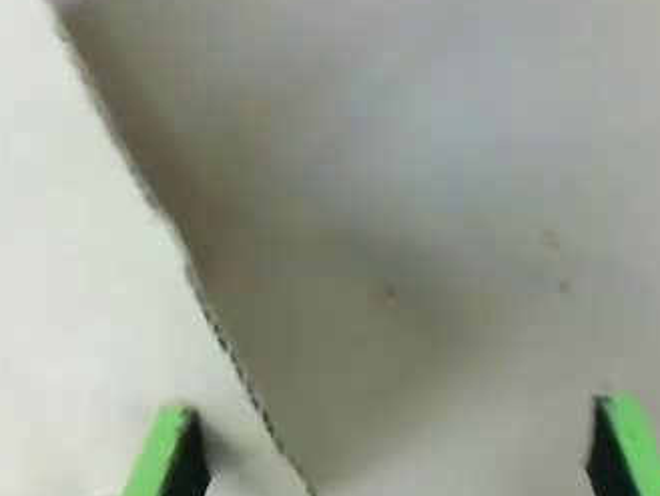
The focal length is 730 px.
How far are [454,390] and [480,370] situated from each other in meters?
0.01

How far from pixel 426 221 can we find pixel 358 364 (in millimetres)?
69

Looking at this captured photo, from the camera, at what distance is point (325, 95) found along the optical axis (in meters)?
0.31

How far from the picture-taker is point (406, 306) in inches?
12.32

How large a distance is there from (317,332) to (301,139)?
0.275ft

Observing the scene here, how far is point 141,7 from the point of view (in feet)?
1.02

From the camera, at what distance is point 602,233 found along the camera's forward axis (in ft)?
0.98

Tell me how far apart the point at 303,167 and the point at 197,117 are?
0.05 meters

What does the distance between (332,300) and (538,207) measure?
0.10 metres

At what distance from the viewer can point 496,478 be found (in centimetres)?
31.8

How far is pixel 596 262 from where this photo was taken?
30.2 cm

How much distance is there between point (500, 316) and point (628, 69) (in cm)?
12.1

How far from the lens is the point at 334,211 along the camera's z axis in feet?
1.02

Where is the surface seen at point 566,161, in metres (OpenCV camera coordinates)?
(0.100, -0.036, 0.298)

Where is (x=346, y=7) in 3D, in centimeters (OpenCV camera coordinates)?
(0.6, -10.3, 30.1)

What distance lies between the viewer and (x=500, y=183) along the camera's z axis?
303mm

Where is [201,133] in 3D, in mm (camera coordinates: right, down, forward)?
(-56, -50, 315)

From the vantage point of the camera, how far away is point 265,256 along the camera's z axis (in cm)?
31.8
